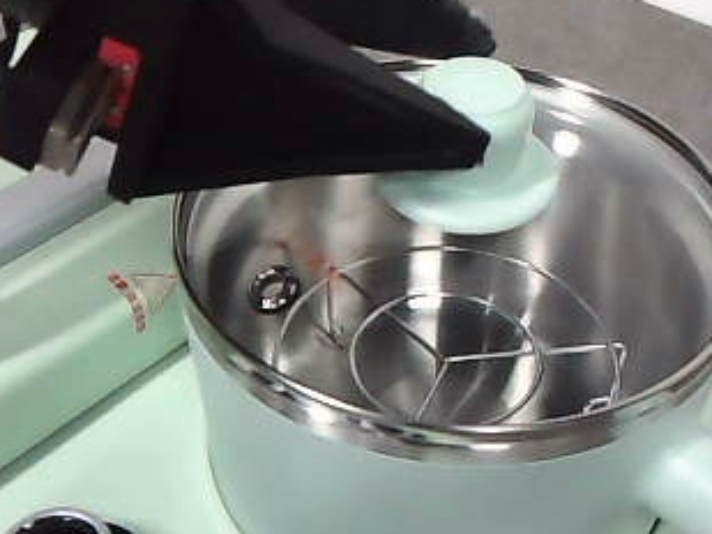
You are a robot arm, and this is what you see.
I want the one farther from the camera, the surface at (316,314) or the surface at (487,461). I'd go with the surface at (316,314).
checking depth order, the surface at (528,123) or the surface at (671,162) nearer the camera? The surface at (528,123) is closer.
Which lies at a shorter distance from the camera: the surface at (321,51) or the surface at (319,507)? Closer: the surface at (321,51)
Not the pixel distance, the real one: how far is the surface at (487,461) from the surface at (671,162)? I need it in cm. About 12.0cm, straight-line.
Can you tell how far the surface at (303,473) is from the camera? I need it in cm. It's roughly 26.1cm from the lens.
